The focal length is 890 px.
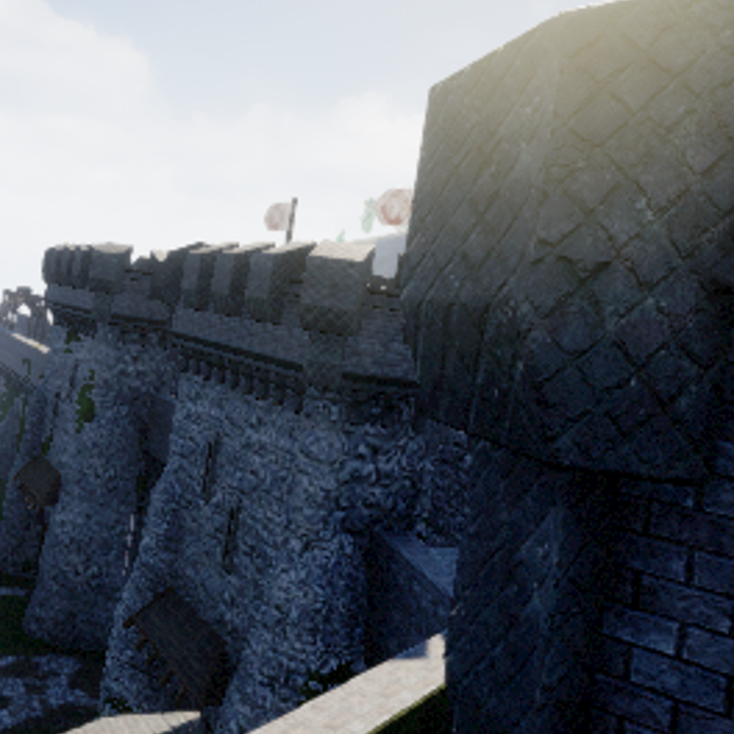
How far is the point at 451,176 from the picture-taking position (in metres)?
4.36

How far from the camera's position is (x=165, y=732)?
8647 mm

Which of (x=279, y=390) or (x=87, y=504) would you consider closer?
(x=279, y=390)

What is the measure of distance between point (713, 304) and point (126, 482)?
38296 millimetres

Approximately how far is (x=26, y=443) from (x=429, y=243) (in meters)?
45.6

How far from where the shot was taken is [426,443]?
948 inches

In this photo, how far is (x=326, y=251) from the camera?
853 inches

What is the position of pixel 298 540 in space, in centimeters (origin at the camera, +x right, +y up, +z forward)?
(-182, -420, 2260)

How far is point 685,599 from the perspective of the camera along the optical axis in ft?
13.0

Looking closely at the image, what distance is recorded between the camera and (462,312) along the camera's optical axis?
4124mm

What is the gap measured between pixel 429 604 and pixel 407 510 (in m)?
4.28

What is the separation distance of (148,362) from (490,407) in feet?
123

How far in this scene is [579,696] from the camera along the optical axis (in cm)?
410

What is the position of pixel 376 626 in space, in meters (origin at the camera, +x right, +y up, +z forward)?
(0.05, -6.18, 22.74)

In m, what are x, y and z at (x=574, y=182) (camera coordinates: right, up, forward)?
(0.80, 0.74, 3.63)

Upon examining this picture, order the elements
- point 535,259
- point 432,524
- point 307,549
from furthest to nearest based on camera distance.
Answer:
point 432,524 → point 307,549 → point 535,259

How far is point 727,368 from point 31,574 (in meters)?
46.2

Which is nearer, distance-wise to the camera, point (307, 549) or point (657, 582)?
point (657, 582)

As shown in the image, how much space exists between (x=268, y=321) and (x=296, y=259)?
1779 mm

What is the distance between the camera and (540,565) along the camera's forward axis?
4080 mm

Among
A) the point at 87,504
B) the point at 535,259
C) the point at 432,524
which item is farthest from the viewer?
the point at 87,504

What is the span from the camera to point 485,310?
12.8 feet

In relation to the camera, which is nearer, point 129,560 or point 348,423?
point 348,423
